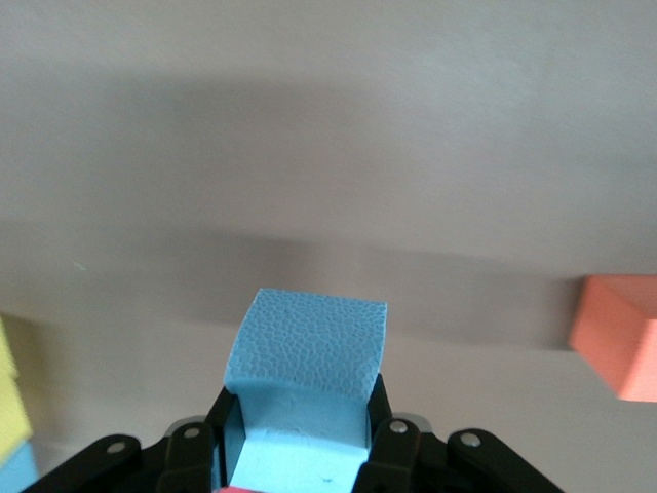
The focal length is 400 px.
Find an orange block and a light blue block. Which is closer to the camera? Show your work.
Orange block: pixel (614, 331), depth ≈ 25.9 cm
Light blue block: pixel (18, 472), depth ≈ 35.6 cm
Depths: 25.9 < 35.6
Closer: orange block
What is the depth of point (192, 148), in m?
0.259
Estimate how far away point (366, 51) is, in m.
0.234
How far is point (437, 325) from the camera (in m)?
0.302
